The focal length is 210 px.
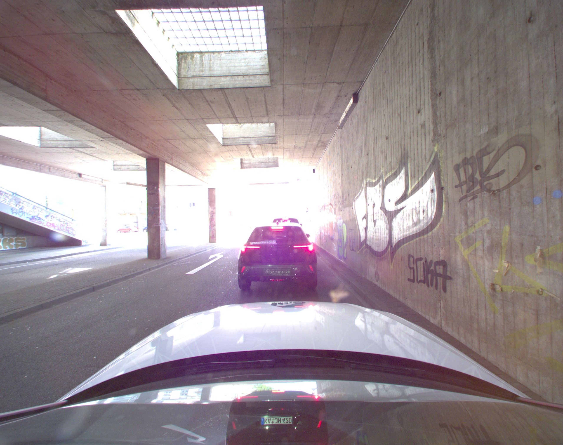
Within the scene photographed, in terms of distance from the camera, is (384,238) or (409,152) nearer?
(409,152)

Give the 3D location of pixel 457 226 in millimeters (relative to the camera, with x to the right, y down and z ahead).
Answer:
(2043, 67, 2498)

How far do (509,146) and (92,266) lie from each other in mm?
11105

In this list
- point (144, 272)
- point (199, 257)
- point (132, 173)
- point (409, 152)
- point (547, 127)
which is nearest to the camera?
point (547, 127)

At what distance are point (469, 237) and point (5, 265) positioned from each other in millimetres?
15461

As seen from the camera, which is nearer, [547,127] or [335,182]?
[547,127]

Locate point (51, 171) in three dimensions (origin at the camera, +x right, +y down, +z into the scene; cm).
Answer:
(-1337, -281, 1204)

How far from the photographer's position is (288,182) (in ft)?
58.2

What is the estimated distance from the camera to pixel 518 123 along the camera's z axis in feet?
6.06

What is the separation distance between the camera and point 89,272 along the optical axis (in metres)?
6.22

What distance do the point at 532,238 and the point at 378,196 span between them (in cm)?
291

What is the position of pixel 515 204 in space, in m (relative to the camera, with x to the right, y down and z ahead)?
(2.05, -0.15, 1.88)

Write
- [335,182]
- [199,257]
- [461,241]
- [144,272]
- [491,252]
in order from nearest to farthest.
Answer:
[491,252], [461,241], [144,272], [335,182], [199,257]

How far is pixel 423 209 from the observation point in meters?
3.09

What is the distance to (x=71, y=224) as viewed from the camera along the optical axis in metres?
14.8

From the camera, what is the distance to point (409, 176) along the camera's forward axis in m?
3.41

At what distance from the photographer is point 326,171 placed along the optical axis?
32.6 feet

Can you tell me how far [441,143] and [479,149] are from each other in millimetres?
600

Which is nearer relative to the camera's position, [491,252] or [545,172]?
[545,172]

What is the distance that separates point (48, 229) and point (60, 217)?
3.31 feet

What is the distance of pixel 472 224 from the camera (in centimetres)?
231

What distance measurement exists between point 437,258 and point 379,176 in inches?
85.7

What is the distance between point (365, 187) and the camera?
5242 millimetres
